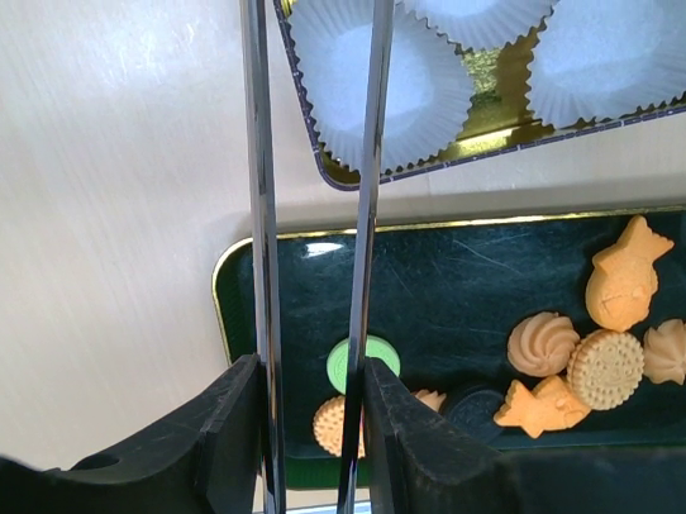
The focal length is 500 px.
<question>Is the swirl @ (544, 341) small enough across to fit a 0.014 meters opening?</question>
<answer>no</answer>
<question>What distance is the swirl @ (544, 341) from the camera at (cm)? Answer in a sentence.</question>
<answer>Looking through the camera, the swirl @ (544, 341) is about 28.2 centimeters away.</answer>
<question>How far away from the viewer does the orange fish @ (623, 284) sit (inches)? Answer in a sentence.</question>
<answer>The distance from the camera to the orange fish @ (623, 284) is 10.3 inches.</answer>
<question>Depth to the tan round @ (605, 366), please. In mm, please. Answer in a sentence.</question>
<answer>The depth of the tan round @ (605, 366) is 281 millimeters.</answer>
